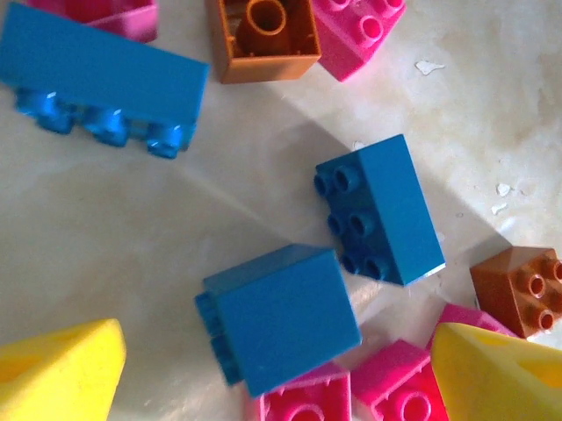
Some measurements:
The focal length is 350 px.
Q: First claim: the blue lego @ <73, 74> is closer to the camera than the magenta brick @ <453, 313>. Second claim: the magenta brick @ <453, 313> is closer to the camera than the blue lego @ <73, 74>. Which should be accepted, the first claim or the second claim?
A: the first claim
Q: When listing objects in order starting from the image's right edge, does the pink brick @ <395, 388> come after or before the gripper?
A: before
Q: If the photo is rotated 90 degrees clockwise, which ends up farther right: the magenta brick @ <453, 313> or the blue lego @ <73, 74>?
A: the blue lego
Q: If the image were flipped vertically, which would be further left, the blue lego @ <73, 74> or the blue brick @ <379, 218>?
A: the blue lego
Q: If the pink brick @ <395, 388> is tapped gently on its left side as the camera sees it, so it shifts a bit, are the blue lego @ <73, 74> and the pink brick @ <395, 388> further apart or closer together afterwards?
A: further apart
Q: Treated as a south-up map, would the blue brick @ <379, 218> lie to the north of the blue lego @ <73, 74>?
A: yes
